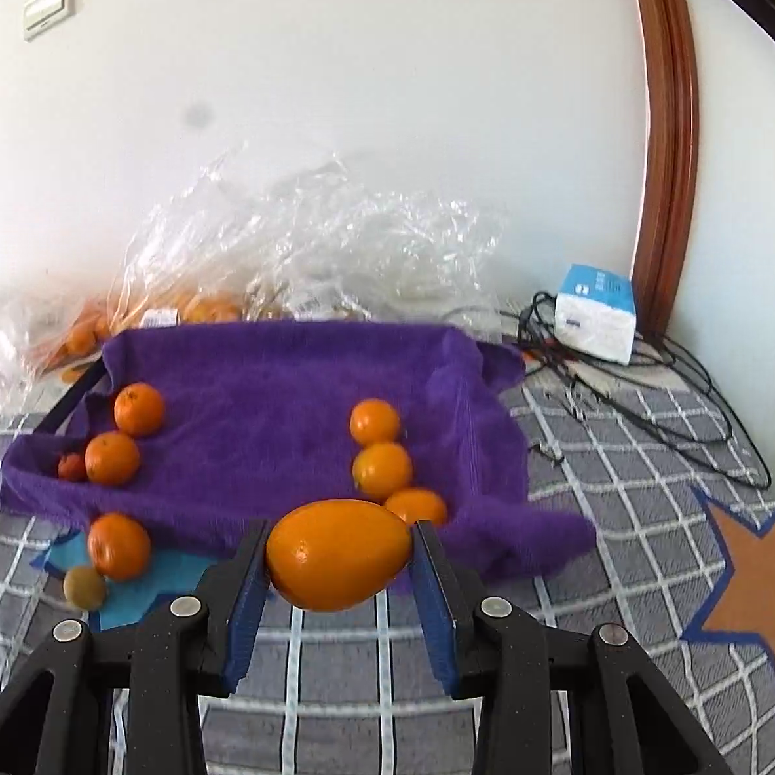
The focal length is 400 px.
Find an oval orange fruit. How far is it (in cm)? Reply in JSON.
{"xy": [334, 553], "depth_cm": 9.8}
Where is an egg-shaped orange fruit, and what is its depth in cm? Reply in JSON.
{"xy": [112, 456], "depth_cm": 24.1}
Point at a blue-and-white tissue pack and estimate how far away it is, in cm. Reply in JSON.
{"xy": [596, 302], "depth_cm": 32.5}
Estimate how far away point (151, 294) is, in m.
0.418
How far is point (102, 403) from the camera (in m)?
0.308
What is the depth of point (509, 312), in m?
0.416
